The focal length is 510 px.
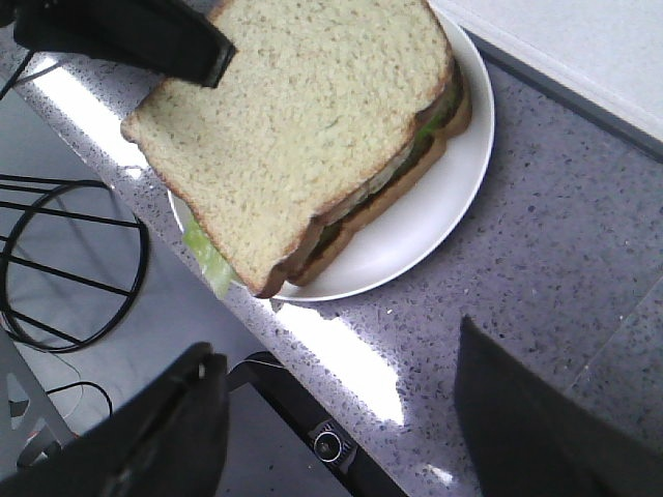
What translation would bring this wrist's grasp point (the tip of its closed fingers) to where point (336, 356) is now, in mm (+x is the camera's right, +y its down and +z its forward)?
(1, 29, 144)

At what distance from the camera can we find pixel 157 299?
1.21m

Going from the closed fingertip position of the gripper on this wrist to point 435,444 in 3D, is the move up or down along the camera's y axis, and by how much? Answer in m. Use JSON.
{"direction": "down", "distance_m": 0.064}

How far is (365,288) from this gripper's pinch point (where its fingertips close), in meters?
0.13

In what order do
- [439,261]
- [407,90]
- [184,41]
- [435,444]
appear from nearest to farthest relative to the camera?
[184,41], [407,90], [435,444], [439,261]

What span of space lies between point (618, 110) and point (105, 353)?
121.5 cm

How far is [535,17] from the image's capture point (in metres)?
0.27

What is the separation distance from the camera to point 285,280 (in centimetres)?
24.2

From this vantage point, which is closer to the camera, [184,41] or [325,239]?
[184,41]

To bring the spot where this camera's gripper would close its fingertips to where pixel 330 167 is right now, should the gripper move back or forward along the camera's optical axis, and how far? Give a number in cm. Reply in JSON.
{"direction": "forward", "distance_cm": 10.6}

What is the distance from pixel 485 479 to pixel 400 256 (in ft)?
0.51

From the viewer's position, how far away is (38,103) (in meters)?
0.37

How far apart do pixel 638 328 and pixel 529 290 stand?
47 millimetres

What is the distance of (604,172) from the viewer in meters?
0.25

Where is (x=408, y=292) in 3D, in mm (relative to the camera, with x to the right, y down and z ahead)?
(41, 28, 258)

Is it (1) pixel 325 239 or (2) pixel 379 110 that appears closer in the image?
(2) pixel 379 110

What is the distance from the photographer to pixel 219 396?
108 millimetres

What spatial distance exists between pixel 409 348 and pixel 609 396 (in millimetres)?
88

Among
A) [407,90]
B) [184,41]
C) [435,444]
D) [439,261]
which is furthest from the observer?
[439,261]

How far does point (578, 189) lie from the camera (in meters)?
0.25

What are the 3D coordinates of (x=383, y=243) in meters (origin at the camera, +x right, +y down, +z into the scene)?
(0.029, 0.004, 0.261)

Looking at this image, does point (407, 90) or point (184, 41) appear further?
point (407, 90)

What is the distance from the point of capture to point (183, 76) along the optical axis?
160 mm

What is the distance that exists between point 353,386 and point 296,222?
0.296 ft

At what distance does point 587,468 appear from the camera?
2.53 inches

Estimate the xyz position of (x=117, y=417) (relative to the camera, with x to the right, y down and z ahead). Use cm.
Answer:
(-3.4, 2.9, 8.2)

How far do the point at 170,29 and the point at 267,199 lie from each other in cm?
8.9
